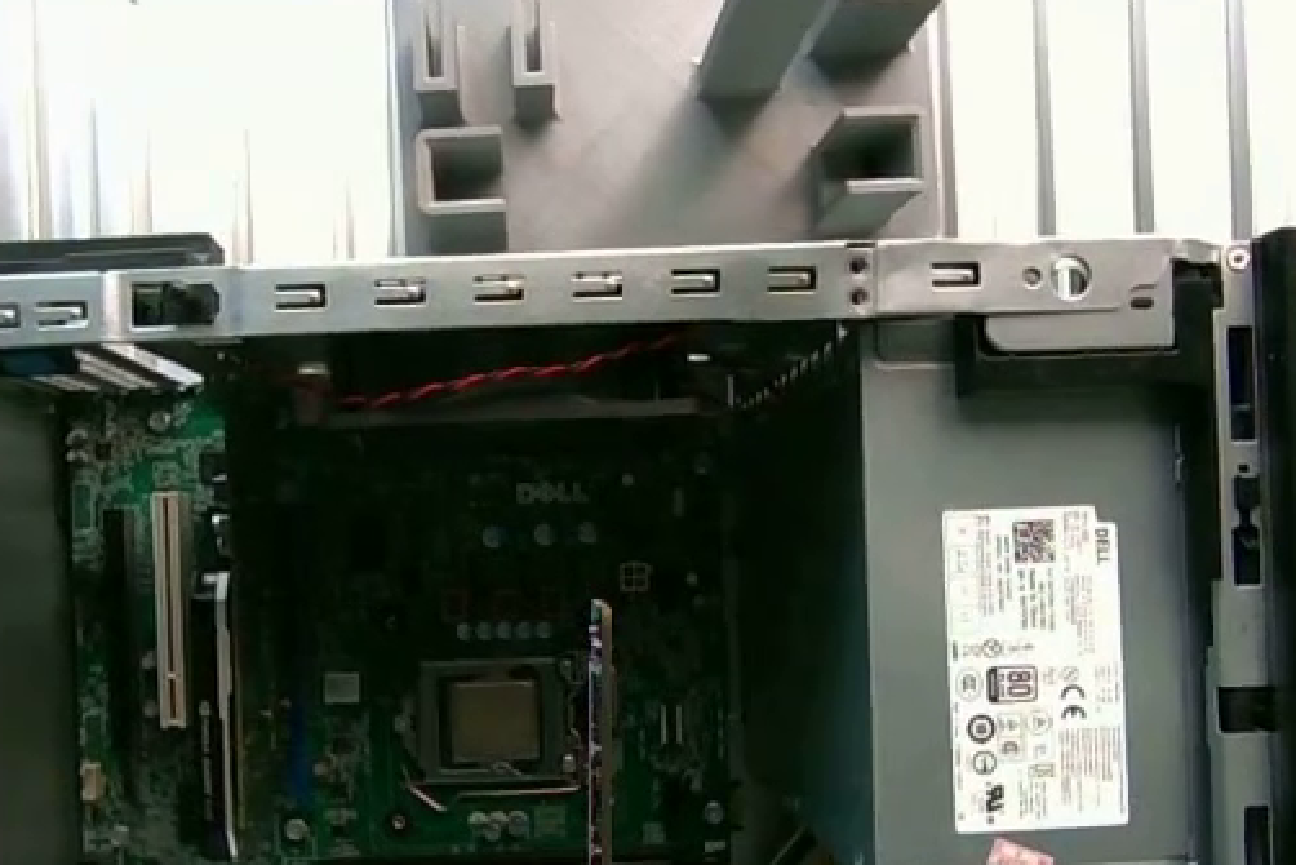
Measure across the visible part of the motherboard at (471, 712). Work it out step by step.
Actual size ≈ 24.4 cm
Edges: (77, 719), (730, 708)
Apparent size = √((730 − 77)² + (719 − 708)²) = 653 px
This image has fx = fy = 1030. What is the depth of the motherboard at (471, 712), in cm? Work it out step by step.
Distance = focal length × actual size / apparent size = 1030 × 24.4 / 653 = 38.5 cm
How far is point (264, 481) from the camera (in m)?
0.355
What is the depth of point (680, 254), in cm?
22.8
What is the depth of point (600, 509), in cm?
38.4
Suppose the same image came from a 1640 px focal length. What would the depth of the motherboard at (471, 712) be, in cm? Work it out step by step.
Distance = focal length × actual size / apparent size = 1640 × 24.4 / 653 = 61.3 cm
